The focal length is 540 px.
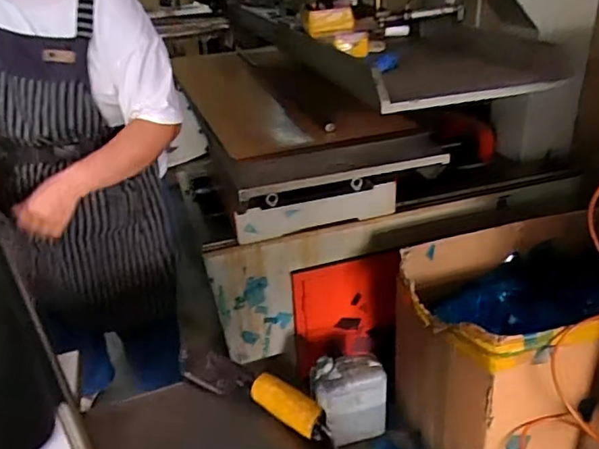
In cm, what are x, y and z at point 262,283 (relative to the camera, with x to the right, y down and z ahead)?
(-10.8, 17.1, 157.9)

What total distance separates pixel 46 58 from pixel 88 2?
12.8 centimetres

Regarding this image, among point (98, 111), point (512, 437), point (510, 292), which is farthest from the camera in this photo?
point (510, 292)

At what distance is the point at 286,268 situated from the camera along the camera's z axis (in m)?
1.58

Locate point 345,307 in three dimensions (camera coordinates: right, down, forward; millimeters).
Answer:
(144, 260, 1692)

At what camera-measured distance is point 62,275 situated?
122.3 cm

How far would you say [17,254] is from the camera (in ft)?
4.30

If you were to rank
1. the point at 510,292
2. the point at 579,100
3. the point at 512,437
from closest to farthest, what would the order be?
the point at 512,437, the point at 510,292, the point at 579,100

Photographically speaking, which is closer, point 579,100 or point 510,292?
point 510,292

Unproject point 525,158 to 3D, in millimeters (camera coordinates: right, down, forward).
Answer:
(1002, -294, 2362)

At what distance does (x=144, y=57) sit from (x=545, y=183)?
4.620ft

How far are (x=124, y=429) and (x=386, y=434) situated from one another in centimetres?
105.9

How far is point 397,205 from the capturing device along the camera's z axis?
161.9 centimetres

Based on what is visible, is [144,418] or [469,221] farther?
[469,221]

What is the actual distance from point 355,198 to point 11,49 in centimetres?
89.3

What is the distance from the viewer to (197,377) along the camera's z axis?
2.378ft

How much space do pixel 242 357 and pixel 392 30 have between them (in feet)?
4.16

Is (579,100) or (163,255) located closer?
(163,255)

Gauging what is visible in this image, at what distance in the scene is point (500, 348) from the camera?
1094 millimetres

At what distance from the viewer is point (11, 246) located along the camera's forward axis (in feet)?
4.26

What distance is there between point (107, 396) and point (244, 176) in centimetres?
101.3

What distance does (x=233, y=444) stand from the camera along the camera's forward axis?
24.58 inches

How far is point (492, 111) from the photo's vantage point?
1989 millimetres
